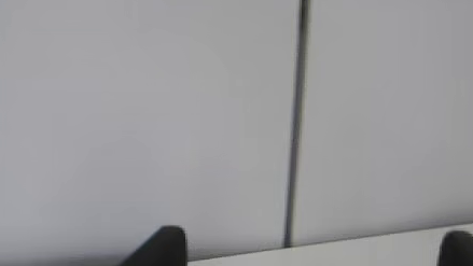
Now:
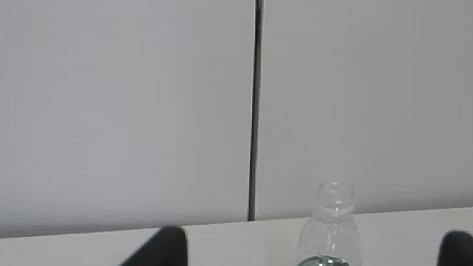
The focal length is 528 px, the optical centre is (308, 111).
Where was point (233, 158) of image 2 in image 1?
[265, 183]
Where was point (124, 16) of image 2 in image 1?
[94, 10]
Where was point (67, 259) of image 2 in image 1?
out of view
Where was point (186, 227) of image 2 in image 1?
[204, 265]
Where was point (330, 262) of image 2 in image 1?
out of view
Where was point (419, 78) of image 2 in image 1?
out of view
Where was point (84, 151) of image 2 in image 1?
[55, 189]
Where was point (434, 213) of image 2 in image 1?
out of view
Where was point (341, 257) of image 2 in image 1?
out of view
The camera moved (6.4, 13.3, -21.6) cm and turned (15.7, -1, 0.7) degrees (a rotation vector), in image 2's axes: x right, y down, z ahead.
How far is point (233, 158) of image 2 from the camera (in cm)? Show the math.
Match in image 1: (265, 183)
Lens distortion: small
Corrected for the turn = (265, 183) rotated by (-15.7, 1, -0.7) degrees = (273, 341)
Disparity in y = 341 - 158 = 183 px
Pixels from centre = 341 - 111 = 230 px
Depth = (focal length * move down - pixels from centre * move ahead) / disparity = (528 * 13.3 - 230 * (-21.6)) / 183 = (7022.4 - (-4968)) / 183 = 11990.4 / 183 = 65.5 cm
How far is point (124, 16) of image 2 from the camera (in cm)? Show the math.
Match in image 1: (94, 10)
Lens distortion: small
Corrected for the turn = (94, 10) rotated by (-15.7, 1, -0.7) degrees = (107, 159)
Disparity in y = 159 - 16 = 143 px
Pixels from centre = 159 - 111 = 48 px
Depth = (focal length * move down - pixels from centre * move ahead) / disparity = (528 * 13.3 - 48 * (-21.6)) / 143 = (7022.4 - (-1036.8)) / 143 = 8059.2 / 143 = 56.4 cm
